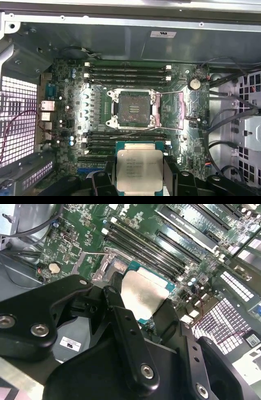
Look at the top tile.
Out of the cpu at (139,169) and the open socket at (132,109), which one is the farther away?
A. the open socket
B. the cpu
A.
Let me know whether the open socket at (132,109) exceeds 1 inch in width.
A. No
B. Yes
B.
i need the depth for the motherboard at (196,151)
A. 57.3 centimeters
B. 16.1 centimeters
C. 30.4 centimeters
C.
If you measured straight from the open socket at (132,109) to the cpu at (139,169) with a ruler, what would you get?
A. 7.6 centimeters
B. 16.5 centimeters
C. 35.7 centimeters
B.
